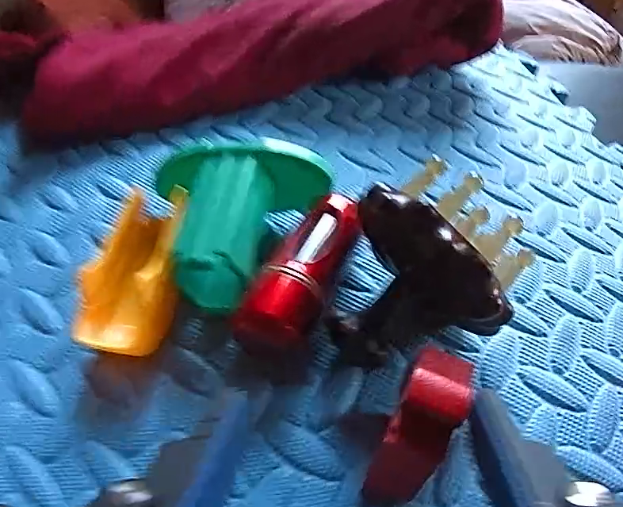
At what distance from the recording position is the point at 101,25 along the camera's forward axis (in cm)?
45.5

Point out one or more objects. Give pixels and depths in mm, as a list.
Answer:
- red cylinder (293, 282): 156 mm
- maroon cloth (267, 56): 261 mm
- dark brown bristled brush (433, 270): 138 mm
- yellow scoop (123, 285): 160 mm
- green funnel-like toy (227, 223): 161 mm

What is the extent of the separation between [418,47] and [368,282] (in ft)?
0.574

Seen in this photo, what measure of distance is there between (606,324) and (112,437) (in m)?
0.197

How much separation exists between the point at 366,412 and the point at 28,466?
11.8cm

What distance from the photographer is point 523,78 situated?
0.331 m

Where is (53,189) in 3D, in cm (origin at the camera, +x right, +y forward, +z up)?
(-13.3, 22.3, 3.3)

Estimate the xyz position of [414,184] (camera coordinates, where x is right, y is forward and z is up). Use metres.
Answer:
(0.032, 0.150, 0.022)

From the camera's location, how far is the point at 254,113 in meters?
0.268

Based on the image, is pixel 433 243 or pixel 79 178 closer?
pixel 433 243

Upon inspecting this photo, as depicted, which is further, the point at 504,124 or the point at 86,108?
the point at 504,124

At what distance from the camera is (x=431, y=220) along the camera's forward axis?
5.23 inches

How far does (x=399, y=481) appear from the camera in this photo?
124 millimetres

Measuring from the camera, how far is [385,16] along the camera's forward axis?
25.7cm

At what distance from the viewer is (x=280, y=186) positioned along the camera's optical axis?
188 mm

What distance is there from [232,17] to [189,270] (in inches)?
7.60

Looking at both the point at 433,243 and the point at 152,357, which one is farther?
the point at 152,357

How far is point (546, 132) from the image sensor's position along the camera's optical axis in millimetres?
277
